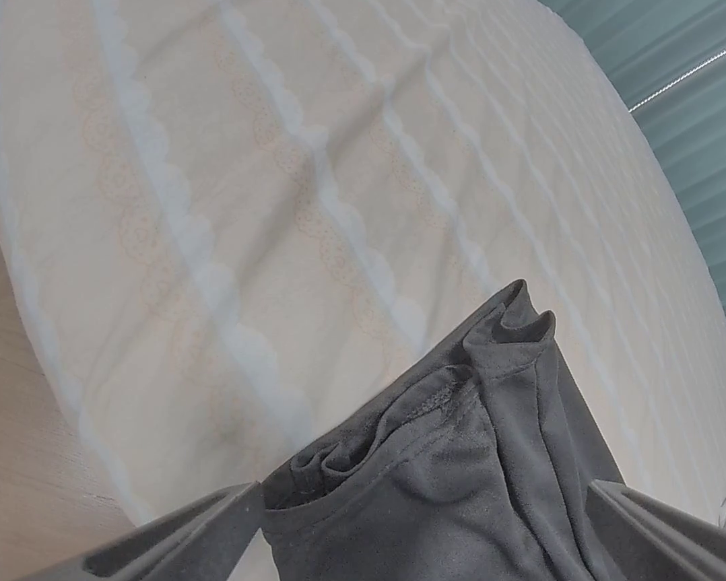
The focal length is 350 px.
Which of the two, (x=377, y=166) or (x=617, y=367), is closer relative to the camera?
(x=377, y=166)

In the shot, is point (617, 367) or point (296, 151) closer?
point (296, 151)

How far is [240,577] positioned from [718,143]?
1.80 metres

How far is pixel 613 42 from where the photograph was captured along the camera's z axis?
41.88 inches

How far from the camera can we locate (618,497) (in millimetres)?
64

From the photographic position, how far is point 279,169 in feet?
0.56

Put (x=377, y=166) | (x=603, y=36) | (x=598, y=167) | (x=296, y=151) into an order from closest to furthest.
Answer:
(x=296, y=151)
(x=377, y=166)
(x=598, y=167)
(x=603, y=36)

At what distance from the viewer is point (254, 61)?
0.615 ft

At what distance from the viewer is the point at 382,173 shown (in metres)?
0.21

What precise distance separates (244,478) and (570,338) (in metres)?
0.25

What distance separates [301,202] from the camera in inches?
6.76

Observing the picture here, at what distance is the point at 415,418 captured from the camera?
0.505ft

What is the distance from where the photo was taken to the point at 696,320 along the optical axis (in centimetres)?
52.1

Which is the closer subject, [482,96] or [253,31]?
[253,31]

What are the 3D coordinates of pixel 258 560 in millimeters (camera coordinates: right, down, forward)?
(-44, 102, 111)

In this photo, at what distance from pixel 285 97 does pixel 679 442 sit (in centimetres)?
55.2

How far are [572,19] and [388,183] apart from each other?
1718 millimetres

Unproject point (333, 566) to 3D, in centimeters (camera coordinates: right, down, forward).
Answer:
(-1.6, 11.4, 12.1)

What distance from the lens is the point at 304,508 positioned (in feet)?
0.38

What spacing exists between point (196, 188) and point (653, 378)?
461 millimetres

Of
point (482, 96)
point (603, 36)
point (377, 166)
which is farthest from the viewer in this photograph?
point (603, 36)

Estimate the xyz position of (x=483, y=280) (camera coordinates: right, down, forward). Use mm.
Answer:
(78, -7, 218)

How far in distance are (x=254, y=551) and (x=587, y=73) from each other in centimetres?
109.8
